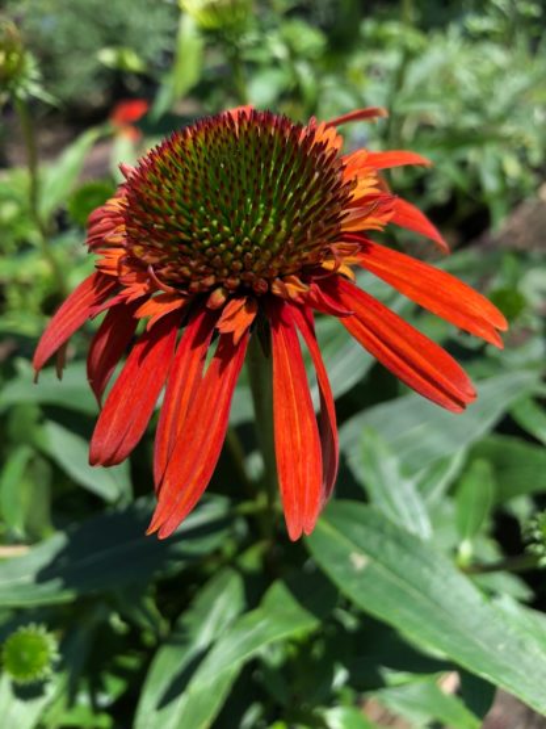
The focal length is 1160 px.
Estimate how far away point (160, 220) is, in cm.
21.7
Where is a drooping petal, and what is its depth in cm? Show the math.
Location: (294, 427)
Edge pixels: (281, 304), (305, 532)
Apparent span = sqrt((305 - 281)^2 + (532 - 304)^2) = 229 px
Real span: about 3.9 cm
Depth = focal length * real span / apparent span = 1160 * 3.9 / 229 = 19.8 cm
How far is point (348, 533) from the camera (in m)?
0.249
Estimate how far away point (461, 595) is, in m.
0.226
